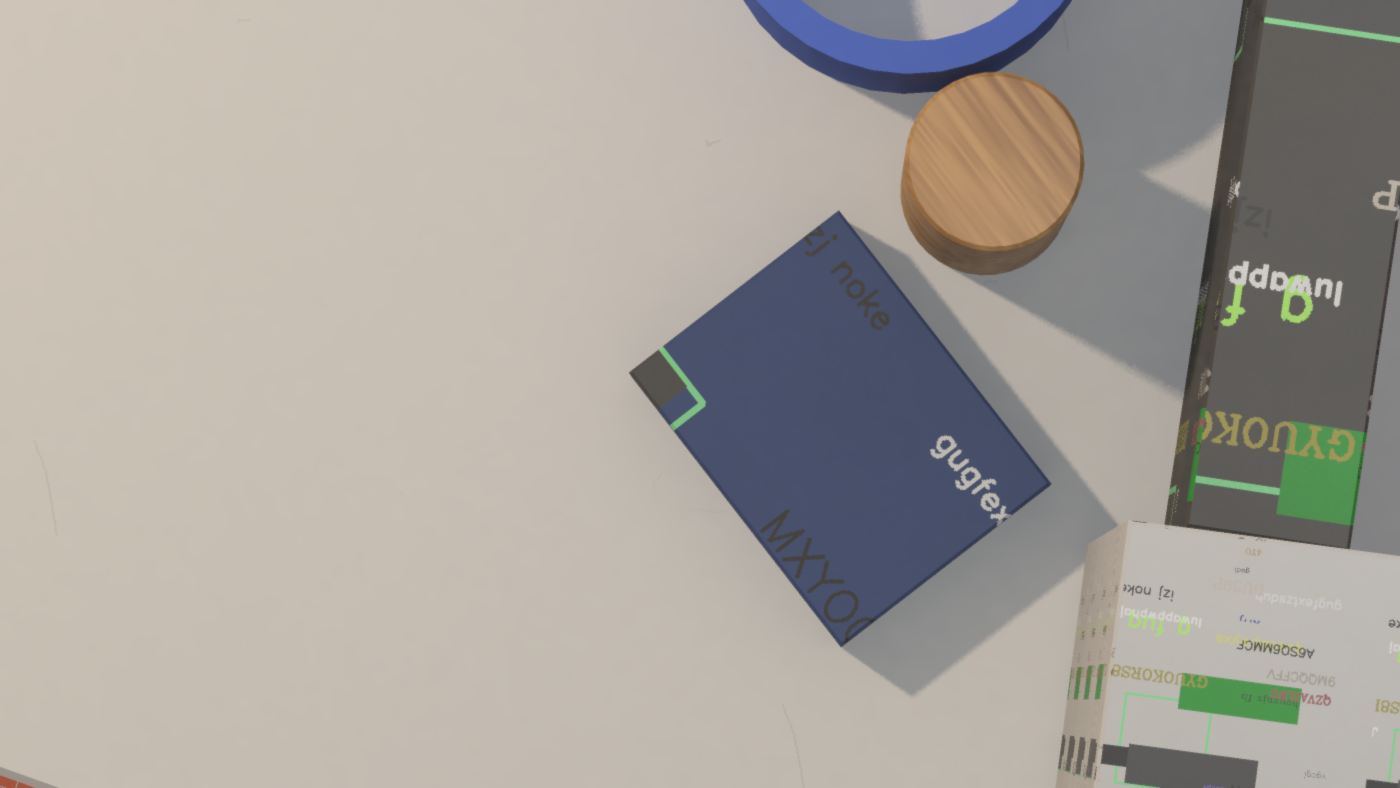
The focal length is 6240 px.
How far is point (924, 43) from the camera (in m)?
1.438
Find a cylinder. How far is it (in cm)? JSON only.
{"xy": [990, 173], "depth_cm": 140.3}
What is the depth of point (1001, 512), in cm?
145.9
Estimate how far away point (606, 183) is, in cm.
148.6
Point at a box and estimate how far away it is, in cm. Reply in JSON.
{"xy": [840, 428], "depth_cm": 146.1}
